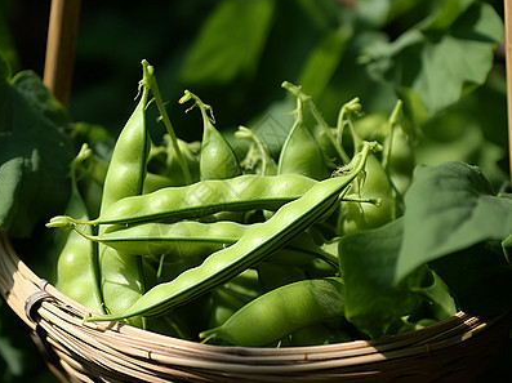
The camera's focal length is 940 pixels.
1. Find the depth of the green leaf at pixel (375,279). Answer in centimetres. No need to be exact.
Maybe 33 centimetres.
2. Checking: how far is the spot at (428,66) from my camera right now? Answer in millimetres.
498 millimetres from the camera.
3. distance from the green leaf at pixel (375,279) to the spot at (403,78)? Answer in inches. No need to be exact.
Estimated: 8 inches.
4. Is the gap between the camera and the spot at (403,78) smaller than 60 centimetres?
Yep.
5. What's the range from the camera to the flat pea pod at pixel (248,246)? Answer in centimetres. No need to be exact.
Looks like 35 centimetres.
